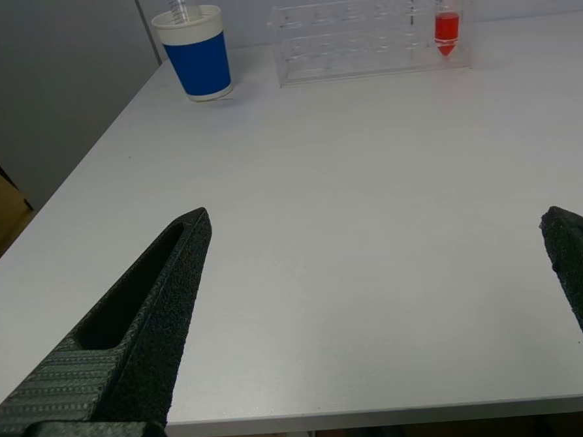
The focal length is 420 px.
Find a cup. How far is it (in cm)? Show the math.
Location: (192, 40)
Opposite edges: (169, 59), (225, 49)
Size in pixels = √((225 - 169)² + (59 - 49)²) = 57 px
Real size ≈ 6.6 cm
Distance = focal length · real size / size in pixels = 420 · 6.6 / 57 = 48.6 cm
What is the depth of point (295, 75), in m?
0.542
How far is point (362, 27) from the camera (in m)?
0.618
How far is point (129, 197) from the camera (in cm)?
38.7
